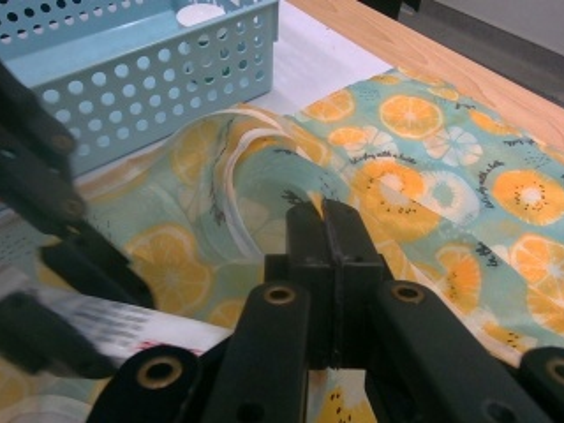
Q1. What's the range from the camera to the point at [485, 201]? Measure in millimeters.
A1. approximately 255 mm

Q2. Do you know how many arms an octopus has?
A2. Eight arms

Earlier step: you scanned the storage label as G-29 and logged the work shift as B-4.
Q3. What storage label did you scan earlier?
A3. G-29

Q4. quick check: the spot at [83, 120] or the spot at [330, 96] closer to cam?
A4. the spot at [83, 120]

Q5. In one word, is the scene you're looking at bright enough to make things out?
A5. Yes

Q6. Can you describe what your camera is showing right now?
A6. Black gripper fingers are over a sheer, teal and orange fruit-print fabric item on a table, with a light blue perforated plastic basket behind it.

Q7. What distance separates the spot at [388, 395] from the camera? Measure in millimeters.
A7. approximately 70 mm

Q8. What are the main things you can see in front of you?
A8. Fruit-print fabric, blue plastic basket, tabletop, black gripper parts

